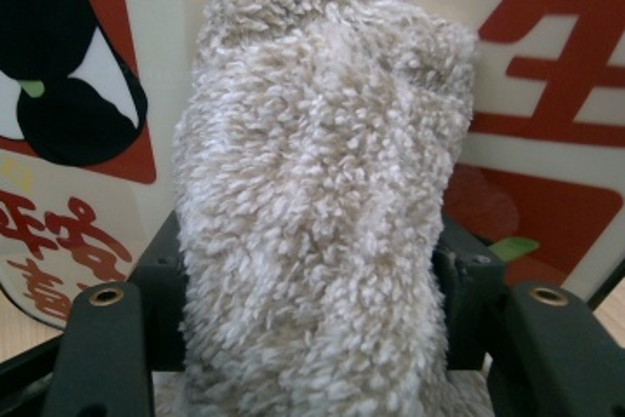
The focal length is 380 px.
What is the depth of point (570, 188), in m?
0.101
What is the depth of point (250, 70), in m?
0.074
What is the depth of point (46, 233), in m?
0.196
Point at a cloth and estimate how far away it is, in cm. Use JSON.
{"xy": [313, 216], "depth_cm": 6.9}
